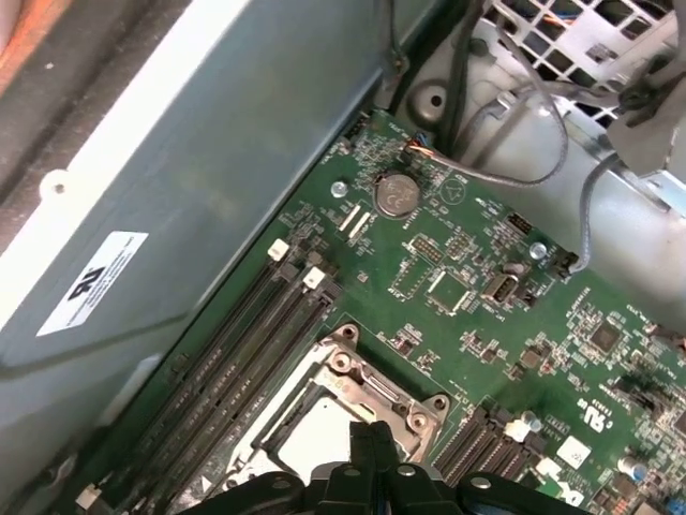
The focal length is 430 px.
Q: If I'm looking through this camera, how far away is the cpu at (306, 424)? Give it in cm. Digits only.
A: 19.8
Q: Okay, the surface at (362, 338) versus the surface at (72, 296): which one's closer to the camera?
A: surface at (72, 296)
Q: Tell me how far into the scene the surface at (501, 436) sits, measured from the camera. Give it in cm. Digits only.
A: 19.6
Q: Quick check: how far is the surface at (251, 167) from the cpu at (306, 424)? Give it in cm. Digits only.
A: 12.3
